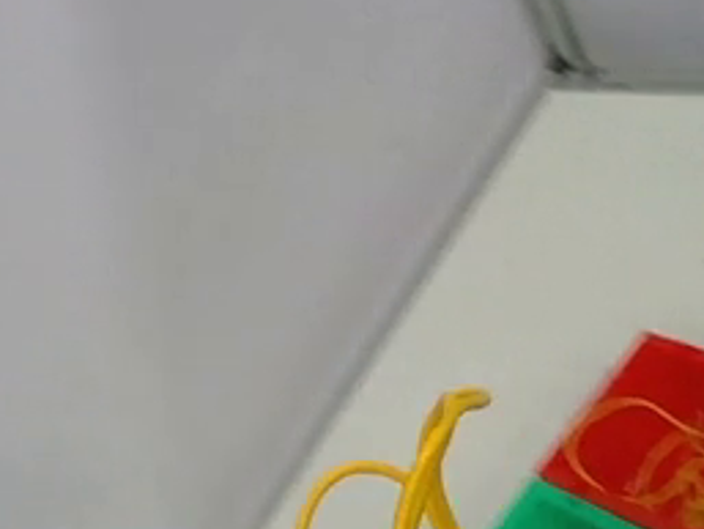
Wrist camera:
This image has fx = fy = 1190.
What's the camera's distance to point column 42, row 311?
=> About 77 cm
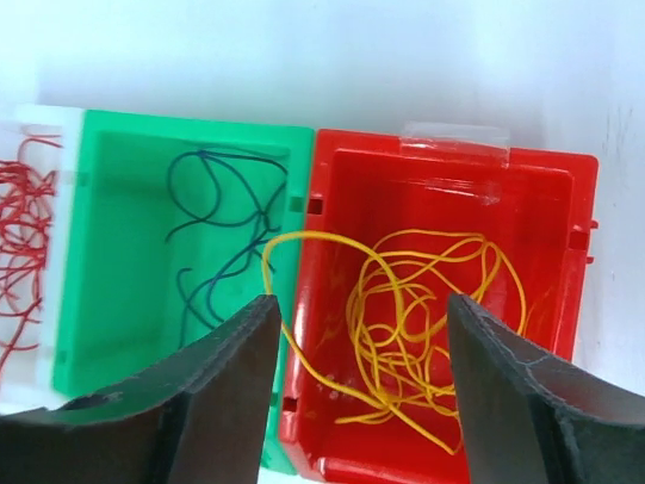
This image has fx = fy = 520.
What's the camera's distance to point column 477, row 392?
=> About 12 cm
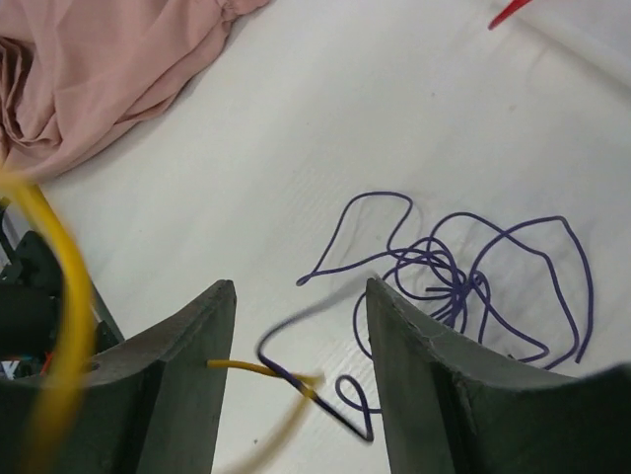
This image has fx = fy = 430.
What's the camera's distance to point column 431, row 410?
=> About 8 cm
